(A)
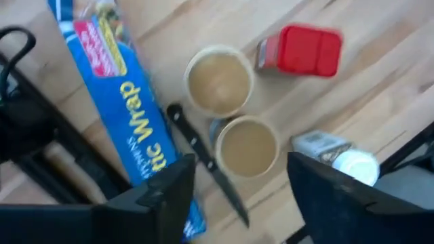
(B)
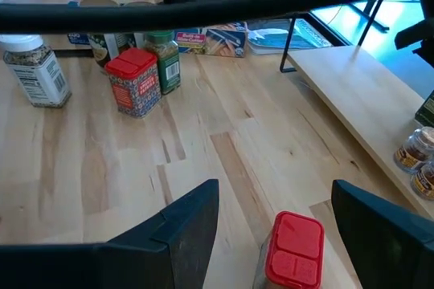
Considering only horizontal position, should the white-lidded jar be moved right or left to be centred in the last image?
right

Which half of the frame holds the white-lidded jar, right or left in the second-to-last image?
right

